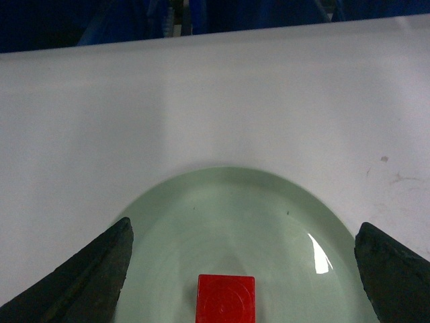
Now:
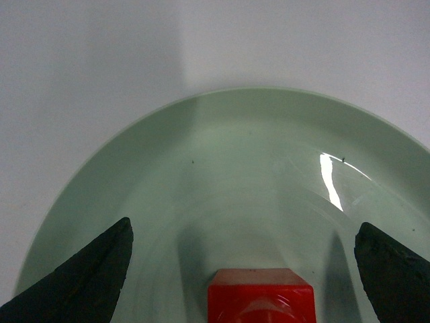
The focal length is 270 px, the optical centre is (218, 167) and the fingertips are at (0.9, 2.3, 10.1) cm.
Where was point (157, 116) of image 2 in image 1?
[172, 180]
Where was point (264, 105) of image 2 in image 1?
[239, 177]
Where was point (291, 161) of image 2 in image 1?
[255, 212]
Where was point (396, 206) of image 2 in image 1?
[317, 244]
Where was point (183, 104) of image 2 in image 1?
[189, 173]
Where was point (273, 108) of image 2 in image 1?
[245, 179]
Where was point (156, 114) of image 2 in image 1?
[172, 178]
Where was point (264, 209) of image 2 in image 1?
[236, 241]
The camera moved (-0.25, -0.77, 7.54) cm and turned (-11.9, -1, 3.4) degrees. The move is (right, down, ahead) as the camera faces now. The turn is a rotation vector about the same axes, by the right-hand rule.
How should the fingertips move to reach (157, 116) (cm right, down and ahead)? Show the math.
Same point in image 1: (172, 180)
Lens distortion: small
Without the rotation = (172, 180) rotated by (11.9, 1, -3.4) degrees = (176, 126)
Disparity in x = 176 - 157 = 19 px
Pixels from centre = 176 - 218 = -42 px
Depth = (focal length * move right - pixels from centre * move ahead) / disparity = (270 * (-0.25) - (-42) * 7.54) / 19 = (-67.5 - (-316.68)) / 19 = 249.18 / 19 = 13.1 cm
Right of the camera = (x - centre x) * depth / focal length = (157 - 218) * 13.1 / 270 = -3.0 cm
Down from the camera = (y - centre y) * depth / focal length = (116 - 167) * 13.1 / 270 = -2.5 cm
From the fingertips = (right, down, depth) - fingertips = (-3.0, -2.5, 13.1) - (0.9, 2.3, 10.1) = (-3.9, -4.8, 3.0) cm
Is that point where the fingertips would close? no
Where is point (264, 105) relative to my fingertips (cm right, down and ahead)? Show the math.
Same point in image 1: (239, 177)
Lens distortion: small
Without the rotation = (239, 177) rotated by (11.9, 1, -3.4) degrees = (243, 119)
Disparity in x = 243 - 264 = -21 px
Pixels from centre = 243 - 218 = 25 px
Depth = (focal length * move right - pixels from centre * move ahead) / disparity = (270 * (-0.25) - 25 * 7.54) / (-21) = (-67.5 - 188.5) / (-21) = -256 / (-21) = 12.2 cm
Right of the camera = (x - centre x) * depth / focal length = (264 - 218) * 12.2 / 270 = 2.1 cm
Down from the camera = (y - centre y) * depth / focal length = (105 - 167) * 12.2 / 270 = -2.8 cm
From the fingertips = (right, down, depth) - fingertips = (2.1, -2.8, 12.2) - (0.9, 2.3, 10.1) = (1.2, -5.1, 2.1) cm
Is that point where the fingertips would close? no
